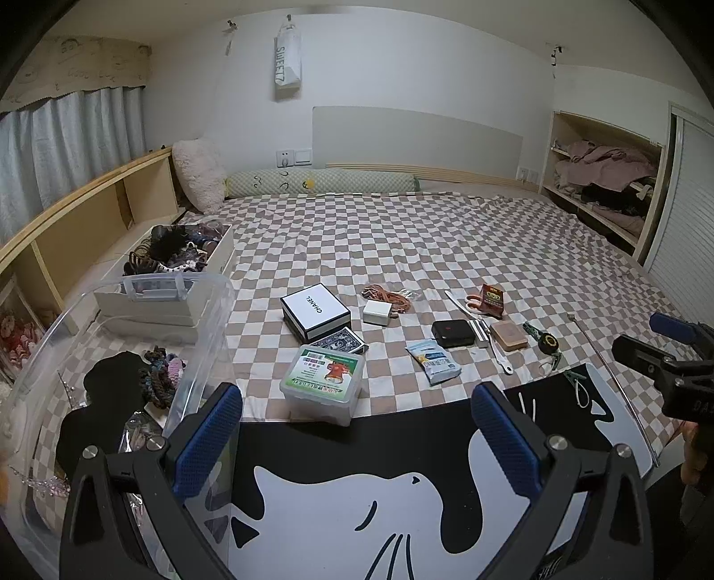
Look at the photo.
Please report the distance between the lens and the surface at column 265, row 321. Answer in mm.

536 mm.

depth of the surface at column 266, row 468
Answer in mm.

300 mm.

Now find how far the surface at column 265, row 321 is from the surface at column 561, row 184. Answer in mm.

1648 mm.

distance camera the surface at column 561, row 184
Answer in mm.

1116 mm.

what is distance of the surface at column 258, row 280 to the camera
Answer in mm.

643 mm.

How far does the camera sit from the surface at column 429, row 351? Answer in mm.

462 mm.

I'm trying to figure out if the surface at column 199, row 256 or the surface at column 193, row 380 is closer to the camera. Which?

The surface at column 193, row 380.

Report the point-to-point distance between the surface at column 429, row 351 and the surface at column 199, row 256. Answer in mm.

478 mm.

